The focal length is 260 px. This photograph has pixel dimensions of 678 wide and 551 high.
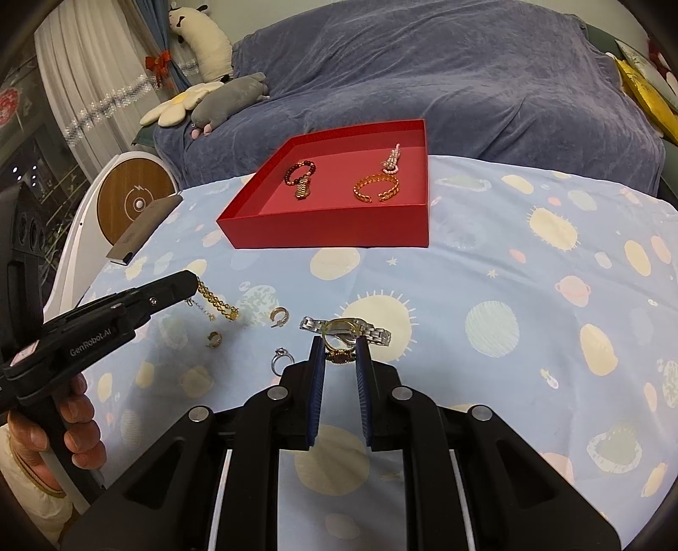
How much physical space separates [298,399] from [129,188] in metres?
1.27

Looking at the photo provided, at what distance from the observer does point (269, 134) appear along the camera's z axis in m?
0.83

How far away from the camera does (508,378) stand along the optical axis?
14.4 cm

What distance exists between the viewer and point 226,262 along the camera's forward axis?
30.7cm

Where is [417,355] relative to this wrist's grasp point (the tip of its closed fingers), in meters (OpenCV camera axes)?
(0.055, 0.022, 0.048)

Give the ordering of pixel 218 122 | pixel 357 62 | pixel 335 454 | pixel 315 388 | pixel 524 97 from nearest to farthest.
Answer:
1. pixel 315 388
2. pixel 335 454
3. pixel 524 97
4. pixel 357 62
5. pixel 218 122

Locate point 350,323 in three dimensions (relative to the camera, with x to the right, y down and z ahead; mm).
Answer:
(9, 38, 204)

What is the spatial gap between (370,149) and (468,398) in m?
0.39

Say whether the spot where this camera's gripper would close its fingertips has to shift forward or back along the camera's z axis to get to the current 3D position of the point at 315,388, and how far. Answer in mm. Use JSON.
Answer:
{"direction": "back", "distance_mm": 45}

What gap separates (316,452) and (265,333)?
0.12m

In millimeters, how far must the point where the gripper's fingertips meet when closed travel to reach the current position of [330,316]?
90

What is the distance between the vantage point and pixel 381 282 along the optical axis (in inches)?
8.98

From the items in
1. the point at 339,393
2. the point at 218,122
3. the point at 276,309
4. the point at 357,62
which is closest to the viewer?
the point at 339,393

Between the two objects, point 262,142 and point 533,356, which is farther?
point 262,142

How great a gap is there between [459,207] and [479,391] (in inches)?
7.70

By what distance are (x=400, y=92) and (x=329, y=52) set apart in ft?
1.87

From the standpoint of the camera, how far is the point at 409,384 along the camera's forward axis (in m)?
0.17

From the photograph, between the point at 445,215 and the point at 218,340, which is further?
the point at 445,215

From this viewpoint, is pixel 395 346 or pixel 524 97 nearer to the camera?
pixel 395 346

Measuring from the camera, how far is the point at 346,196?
0.33m

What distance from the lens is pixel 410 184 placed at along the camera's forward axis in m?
0.31

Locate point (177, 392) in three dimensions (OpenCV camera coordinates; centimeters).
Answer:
(-15.8, 11.4, 20.0)

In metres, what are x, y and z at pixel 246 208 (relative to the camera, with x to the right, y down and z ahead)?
(-0.127, -0.091, 0.334)

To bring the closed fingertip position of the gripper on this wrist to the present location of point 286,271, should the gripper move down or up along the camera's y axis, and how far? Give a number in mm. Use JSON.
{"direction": "up", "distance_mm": 40}

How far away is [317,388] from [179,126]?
1.42 metres

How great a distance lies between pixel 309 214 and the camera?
9.52 inches

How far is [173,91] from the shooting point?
44.04 inches
